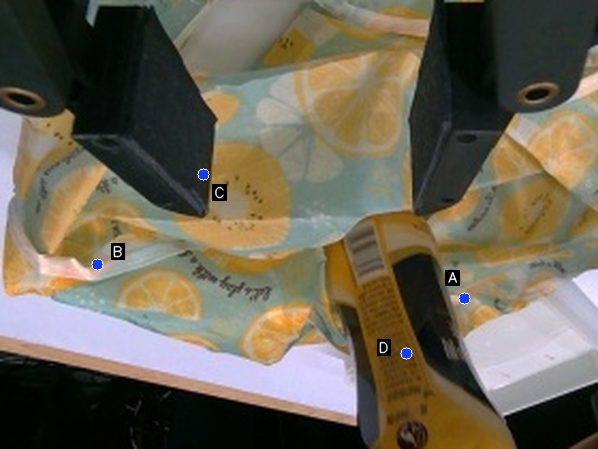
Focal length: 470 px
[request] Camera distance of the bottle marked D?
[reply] The bottle marked D sits 18.6 cm from the camera.
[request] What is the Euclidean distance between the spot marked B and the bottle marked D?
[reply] The real-world distance between the spot marked B and the bottle marked D is approximately 12.7 cm.
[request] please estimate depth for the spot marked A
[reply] The z-distance from the camera to the spot marked A is 31.0 cm.
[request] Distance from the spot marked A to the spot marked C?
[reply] The distance from the spot marked C to the spot marked A is 25.8 cm.
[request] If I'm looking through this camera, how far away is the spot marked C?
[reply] In camera coordinates, the spot marked C has a depth of 9.8 cm.
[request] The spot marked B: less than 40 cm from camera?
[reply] Yes.
